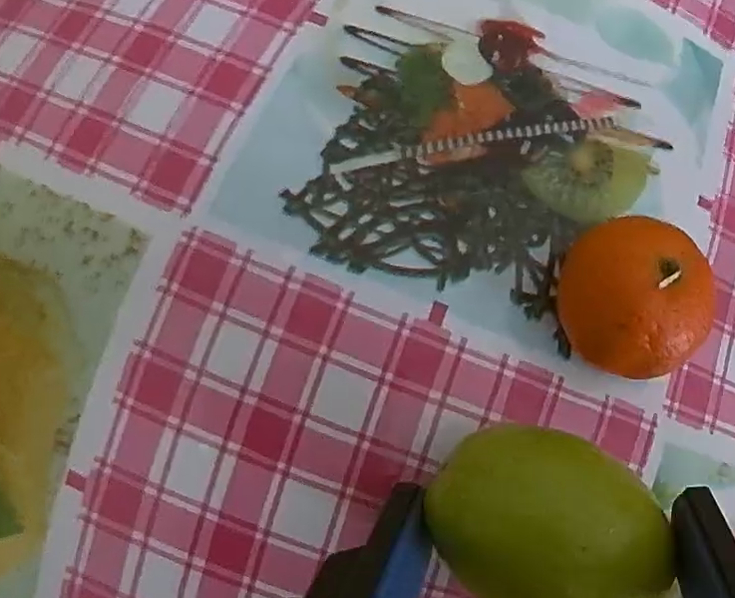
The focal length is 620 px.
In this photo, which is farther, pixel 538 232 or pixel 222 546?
pixel 538 232

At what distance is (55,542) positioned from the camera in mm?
119

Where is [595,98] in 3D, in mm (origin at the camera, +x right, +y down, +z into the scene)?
(60, -57, 155)

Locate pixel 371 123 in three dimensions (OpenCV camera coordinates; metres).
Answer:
(0.000, -0.043, 0.147)

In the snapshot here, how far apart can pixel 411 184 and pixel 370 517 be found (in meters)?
0.077

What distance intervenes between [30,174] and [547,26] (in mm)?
144

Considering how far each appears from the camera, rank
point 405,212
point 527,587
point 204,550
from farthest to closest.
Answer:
point 405,212
point 204,550
point 527,587

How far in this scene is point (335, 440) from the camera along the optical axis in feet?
0.428

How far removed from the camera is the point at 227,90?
14.5 cm

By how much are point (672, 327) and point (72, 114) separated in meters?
0.152

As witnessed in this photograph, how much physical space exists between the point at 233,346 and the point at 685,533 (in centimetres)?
9.9

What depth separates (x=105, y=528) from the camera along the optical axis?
0.397 ft

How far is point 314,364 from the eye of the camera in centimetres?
13.4

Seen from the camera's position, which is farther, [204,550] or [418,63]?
[418,63]

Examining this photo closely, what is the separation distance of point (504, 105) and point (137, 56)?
0.321 ft

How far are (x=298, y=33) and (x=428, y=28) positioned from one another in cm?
3.5

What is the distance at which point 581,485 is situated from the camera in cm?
9.7

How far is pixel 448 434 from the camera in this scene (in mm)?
133

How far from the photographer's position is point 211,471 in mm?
126

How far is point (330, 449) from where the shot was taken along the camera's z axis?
0.427 ft

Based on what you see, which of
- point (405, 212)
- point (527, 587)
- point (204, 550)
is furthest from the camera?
point (405, 212)

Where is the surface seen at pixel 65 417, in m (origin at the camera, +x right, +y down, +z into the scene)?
(-0.070, 0.024, 0.125)

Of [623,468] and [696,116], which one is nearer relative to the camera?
[623,468]
